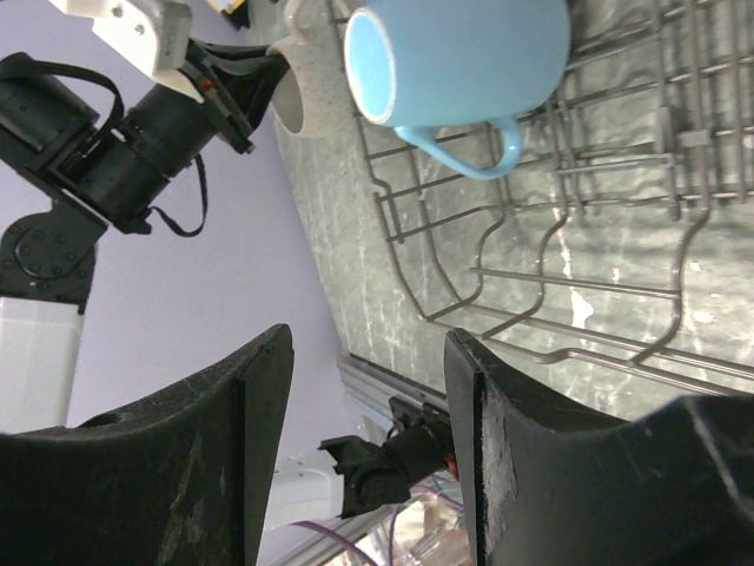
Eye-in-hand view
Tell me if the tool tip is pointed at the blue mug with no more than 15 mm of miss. no
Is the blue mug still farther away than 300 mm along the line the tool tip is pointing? no
